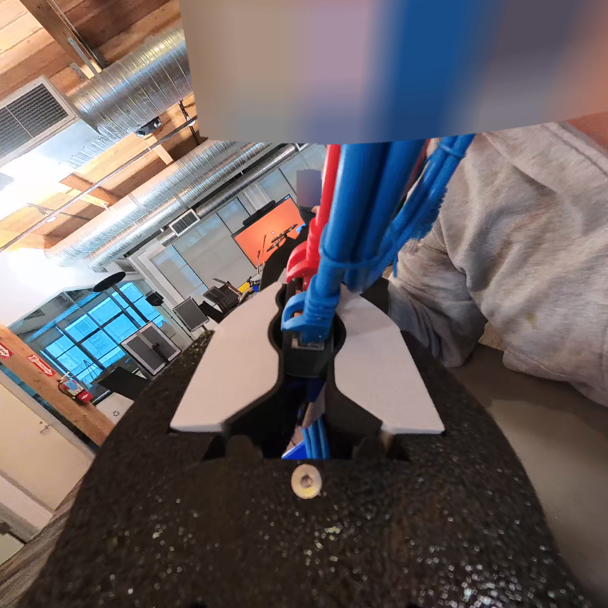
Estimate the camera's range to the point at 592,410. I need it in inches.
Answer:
9.2 inches.
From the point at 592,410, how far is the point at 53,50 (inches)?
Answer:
151.6 inches.
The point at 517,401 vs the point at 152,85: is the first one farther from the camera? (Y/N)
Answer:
N.
